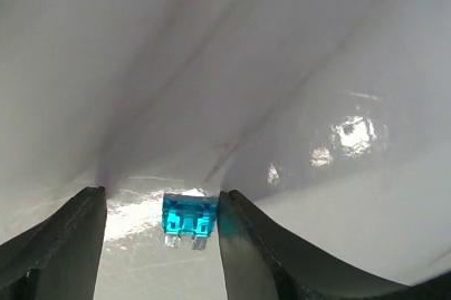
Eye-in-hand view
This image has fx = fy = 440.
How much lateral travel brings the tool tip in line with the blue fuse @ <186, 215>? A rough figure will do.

Right by 1 cm

